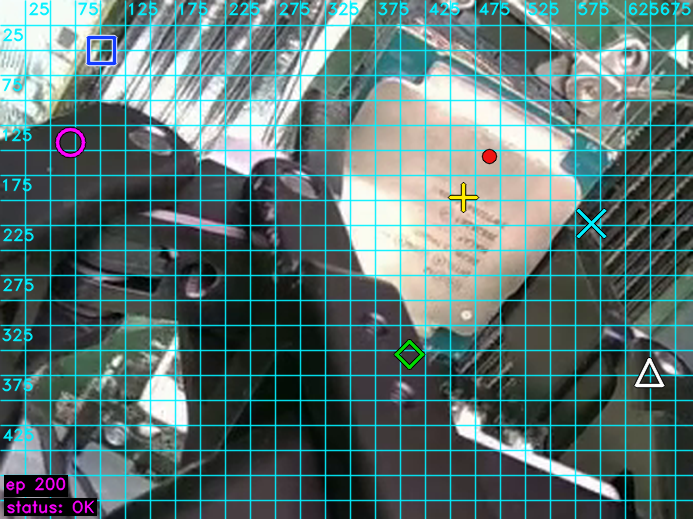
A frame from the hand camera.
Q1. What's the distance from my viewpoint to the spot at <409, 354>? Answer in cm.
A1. 8.4 cm

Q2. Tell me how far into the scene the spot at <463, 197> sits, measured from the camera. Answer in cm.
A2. 14.1 cm

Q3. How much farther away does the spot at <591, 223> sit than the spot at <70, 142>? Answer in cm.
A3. 12.7 cm

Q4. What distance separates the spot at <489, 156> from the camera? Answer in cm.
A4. 13.7 cm

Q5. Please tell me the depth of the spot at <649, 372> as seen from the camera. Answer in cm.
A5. 11.5 cm

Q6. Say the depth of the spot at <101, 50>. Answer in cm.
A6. 19.8 cm

